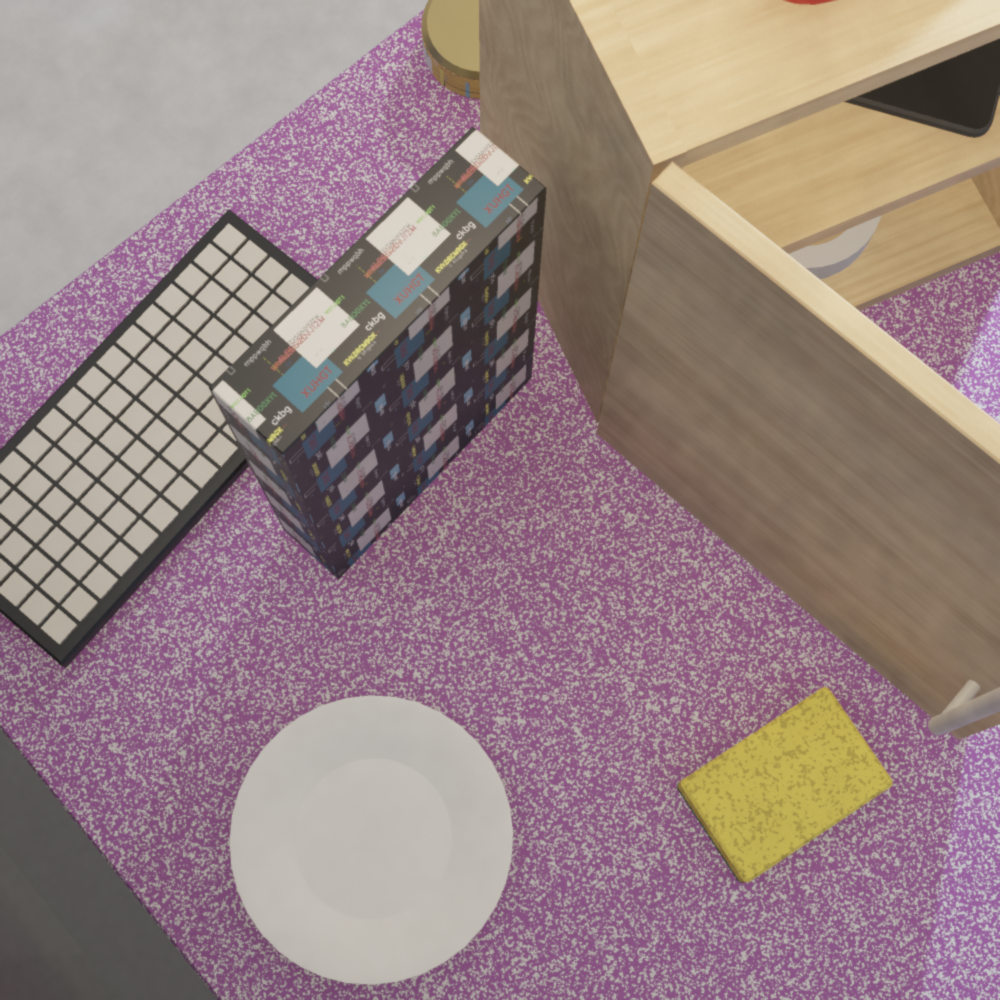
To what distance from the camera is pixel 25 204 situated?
193.1 centimetres

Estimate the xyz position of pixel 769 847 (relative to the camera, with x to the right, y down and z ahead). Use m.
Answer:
(0.164, 0.211, 0.967)

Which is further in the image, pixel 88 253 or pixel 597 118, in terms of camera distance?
pixel 88 253

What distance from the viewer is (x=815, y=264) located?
1.05 meters

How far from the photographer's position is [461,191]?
31.03 inches

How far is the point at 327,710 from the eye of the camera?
39.09 inches

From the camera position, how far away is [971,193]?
3.571ft

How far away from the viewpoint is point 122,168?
194.4 centimetres

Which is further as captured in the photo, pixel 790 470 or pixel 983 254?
pixel 983 254

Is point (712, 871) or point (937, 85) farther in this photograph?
point (712, 871)

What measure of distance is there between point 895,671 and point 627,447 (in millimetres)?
220

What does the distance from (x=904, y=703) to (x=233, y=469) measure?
1.502ft

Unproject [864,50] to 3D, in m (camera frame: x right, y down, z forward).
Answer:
(0.163, -0.201, 0.713)

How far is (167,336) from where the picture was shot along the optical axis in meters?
1.06

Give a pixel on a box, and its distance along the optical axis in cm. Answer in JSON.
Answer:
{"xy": [394, 354], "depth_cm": 78.3}

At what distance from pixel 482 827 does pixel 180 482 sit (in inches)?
11.59

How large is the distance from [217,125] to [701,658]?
3.915 ft

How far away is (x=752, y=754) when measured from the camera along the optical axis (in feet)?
3.22

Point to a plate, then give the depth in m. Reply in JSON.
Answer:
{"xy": [371, 840], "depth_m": 0.987}
